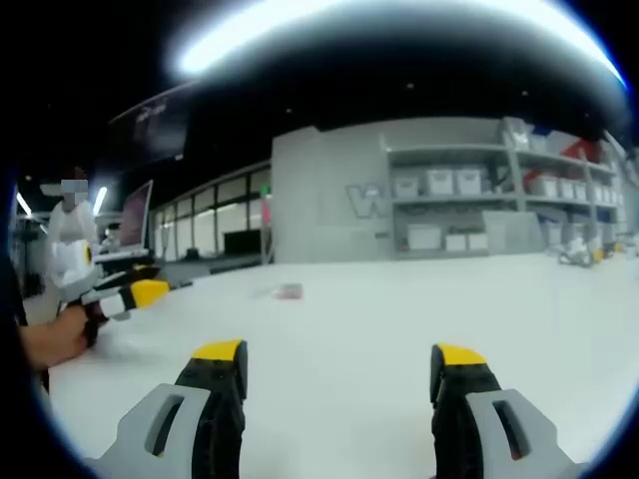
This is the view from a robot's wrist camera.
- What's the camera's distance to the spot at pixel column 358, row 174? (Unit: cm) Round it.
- around 278 cm
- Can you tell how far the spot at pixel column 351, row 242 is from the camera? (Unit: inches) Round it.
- around 54 in
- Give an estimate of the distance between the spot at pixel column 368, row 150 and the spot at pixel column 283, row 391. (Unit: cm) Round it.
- around 303 cm
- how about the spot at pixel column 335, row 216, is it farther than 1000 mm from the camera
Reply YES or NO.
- YES
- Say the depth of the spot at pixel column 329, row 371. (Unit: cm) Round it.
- around 17 cm
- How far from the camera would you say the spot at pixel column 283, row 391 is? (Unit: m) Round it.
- around 0.14 m
